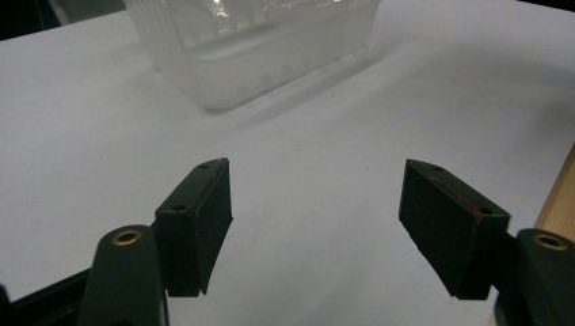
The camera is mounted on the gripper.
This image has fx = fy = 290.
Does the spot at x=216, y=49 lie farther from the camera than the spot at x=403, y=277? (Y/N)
Y
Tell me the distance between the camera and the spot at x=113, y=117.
about 244 mm
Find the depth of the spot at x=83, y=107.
about 252 mm
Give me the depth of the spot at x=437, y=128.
about 241 mm
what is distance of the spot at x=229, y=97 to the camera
about 243 mm
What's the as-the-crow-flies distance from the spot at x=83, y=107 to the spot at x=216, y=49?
about 144 mm
